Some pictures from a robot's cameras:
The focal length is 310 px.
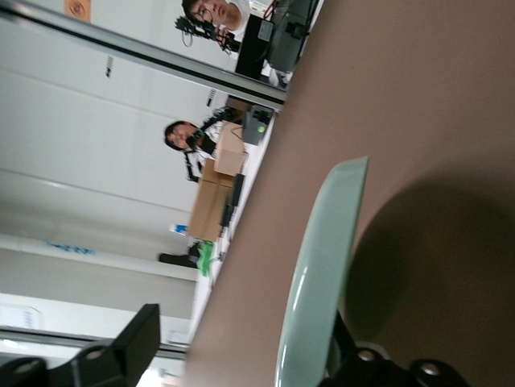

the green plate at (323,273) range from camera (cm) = 13.8
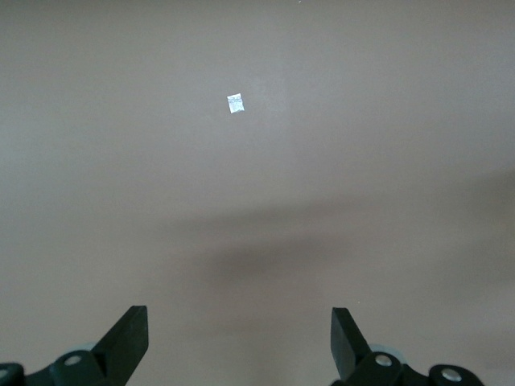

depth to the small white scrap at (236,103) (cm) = 54.3
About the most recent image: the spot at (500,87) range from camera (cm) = 54.0
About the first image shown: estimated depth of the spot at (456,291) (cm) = 17.2
